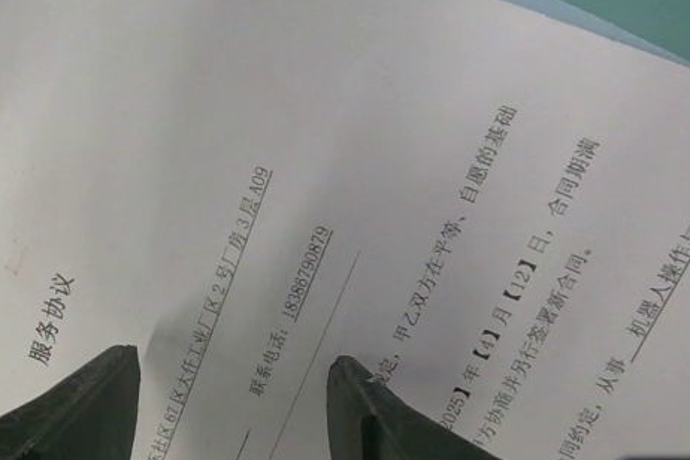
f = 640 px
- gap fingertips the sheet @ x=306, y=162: 5.0 centimeters
